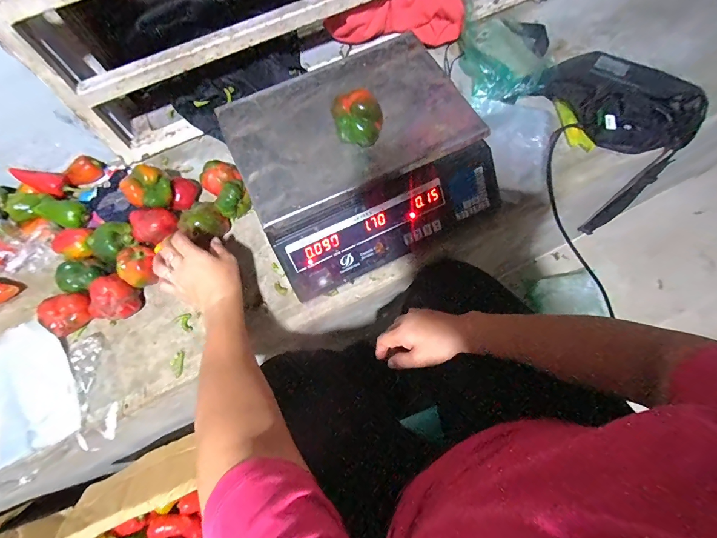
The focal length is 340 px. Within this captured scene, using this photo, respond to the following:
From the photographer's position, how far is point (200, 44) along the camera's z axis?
0.516 m

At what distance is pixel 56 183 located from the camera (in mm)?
579

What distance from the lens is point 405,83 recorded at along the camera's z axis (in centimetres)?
50.4

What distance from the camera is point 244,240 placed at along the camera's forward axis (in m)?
0.557

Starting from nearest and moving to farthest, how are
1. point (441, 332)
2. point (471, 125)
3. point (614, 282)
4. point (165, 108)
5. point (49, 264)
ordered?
point (441, 332) → point (471, 125) → point (49, 264) → point (165, 108) → point (614, 282)

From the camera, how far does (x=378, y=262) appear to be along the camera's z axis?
50.4 cm

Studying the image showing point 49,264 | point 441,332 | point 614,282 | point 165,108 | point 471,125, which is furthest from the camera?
point 614,282

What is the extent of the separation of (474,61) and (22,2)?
25.54 inches

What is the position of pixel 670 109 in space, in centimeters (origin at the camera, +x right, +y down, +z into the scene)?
(50.5, -25.7, 55.6)

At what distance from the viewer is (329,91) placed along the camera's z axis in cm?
50.5

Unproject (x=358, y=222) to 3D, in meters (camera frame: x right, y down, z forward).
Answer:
(0.000, -0.064, 0.477)

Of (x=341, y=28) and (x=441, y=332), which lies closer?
(x=441, y=332)

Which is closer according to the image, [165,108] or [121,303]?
[121,303]

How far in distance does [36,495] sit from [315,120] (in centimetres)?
82.4

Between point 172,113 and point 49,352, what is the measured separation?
0.436 meters

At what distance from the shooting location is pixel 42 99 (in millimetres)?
506

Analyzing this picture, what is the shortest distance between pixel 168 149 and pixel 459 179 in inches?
20.32

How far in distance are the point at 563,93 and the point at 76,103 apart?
2.558ft

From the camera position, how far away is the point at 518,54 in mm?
624

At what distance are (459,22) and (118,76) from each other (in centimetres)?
58.7

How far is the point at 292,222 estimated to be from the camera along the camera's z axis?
0.452 m

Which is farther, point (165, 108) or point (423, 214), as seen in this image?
point (165, 108)

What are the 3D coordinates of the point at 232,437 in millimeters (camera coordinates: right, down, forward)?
(-98, 131, 267)
